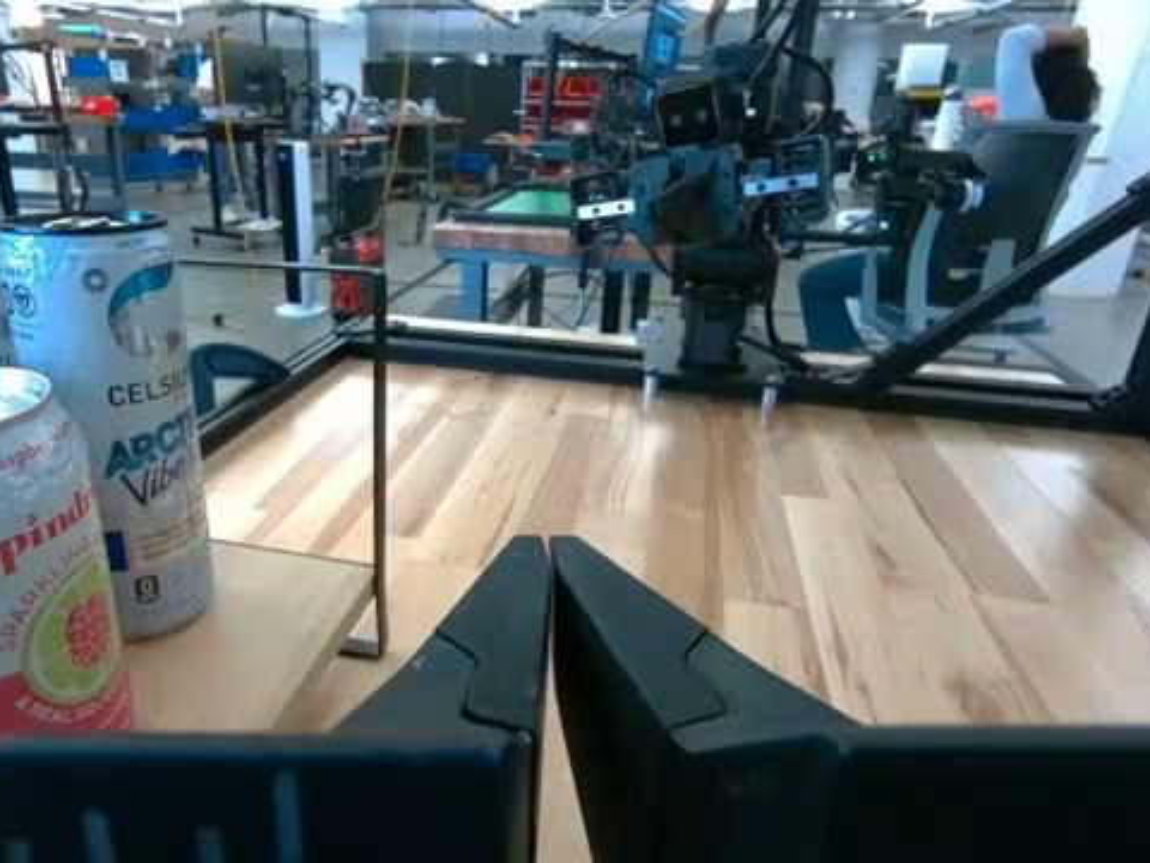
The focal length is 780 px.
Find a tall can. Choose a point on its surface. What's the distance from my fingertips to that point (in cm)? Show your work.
Where the fingertips would meet: at (551, 574), depth ≈ 11.0 cm
Tall can: at (87, 272), depth ≈ 24.6 cm
Ahead = object depth - fingertip depth = 24.6 - 11.0 = 13.6 cm
Right of the fingertips ≈ -13.5 cm
Down from the fingertips ≈ -7.2 cm
Distance = sqrt(ahead^2 + right^2 + down^2) = sqrt(13.6^2 + (-13.5)^2 + (-7.2)^2) = 20.5 cm
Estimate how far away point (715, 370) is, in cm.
73.2
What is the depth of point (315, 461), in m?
0.572
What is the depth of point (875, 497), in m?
0.539
